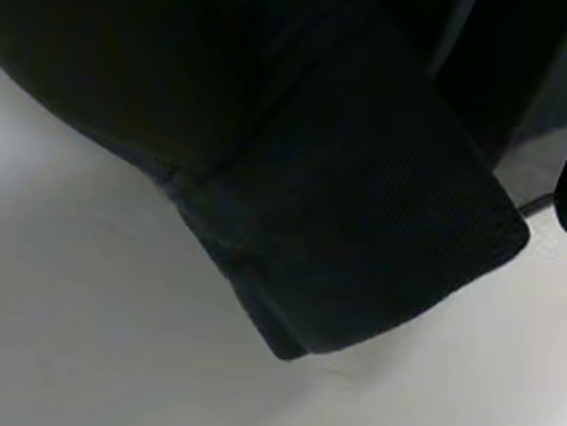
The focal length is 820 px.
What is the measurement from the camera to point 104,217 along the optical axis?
192 mm

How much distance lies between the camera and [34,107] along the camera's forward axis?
0.19m

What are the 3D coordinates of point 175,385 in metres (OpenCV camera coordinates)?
(-0.024, 0.039, 0.186)

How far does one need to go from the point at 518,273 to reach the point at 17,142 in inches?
5.34

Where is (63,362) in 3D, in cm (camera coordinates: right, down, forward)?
(-4.7, 3.2, 17.9)

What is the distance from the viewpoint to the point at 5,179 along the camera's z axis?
187 mm

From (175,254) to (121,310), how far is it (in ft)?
0.06

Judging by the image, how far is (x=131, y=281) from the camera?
0.19m

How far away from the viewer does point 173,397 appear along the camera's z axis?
0.18 metres

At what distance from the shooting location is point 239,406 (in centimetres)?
19.0

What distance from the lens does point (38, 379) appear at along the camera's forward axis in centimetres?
17.7

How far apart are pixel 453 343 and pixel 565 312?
4.0 cm

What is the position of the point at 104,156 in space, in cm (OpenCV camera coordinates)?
(-4.1, -1.3, 19.6)

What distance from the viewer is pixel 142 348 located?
0.19 meters

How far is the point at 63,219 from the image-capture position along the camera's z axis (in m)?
0.19
